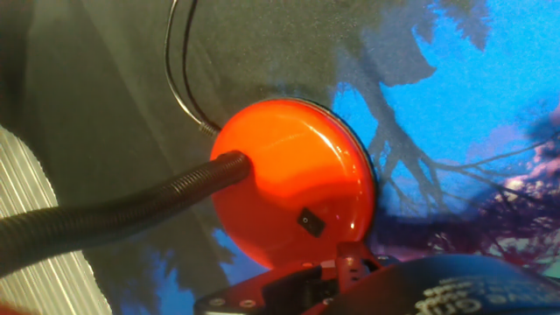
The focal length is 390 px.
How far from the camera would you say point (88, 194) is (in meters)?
0.461

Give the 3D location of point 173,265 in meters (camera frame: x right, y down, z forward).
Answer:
(-0.118, 0.112, 0.417)

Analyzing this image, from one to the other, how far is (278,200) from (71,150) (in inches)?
11.46

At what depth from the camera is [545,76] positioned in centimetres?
22.1

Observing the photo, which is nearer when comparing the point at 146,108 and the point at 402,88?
the point at 402,88

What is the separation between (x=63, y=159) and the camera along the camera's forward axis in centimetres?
47.0

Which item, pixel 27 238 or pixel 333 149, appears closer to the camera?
pixel 27 238

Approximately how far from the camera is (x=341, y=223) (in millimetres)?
281

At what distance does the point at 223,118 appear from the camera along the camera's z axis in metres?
0.341

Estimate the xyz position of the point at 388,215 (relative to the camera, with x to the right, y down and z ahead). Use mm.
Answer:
(74, 41, 285)

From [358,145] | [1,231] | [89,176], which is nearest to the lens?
[1,231]

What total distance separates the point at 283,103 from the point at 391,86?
0.252 feet

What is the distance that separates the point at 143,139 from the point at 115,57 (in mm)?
84

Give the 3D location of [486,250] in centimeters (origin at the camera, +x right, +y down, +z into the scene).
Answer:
(13.0, 5.9, 25.7)

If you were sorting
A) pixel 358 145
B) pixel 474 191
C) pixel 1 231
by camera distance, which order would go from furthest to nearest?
pixel 358 145 > pixel 474 191 > pixel 1 231

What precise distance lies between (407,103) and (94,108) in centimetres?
32.5

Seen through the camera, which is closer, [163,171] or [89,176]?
[163,171]

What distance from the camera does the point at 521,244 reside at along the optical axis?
0.245 metres

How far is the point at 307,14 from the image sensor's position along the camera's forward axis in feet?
0.925

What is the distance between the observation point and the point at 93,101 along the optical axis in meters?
0.419

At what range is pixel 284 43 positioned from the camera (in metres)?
0.296

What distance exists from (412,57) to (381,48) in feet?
0.069
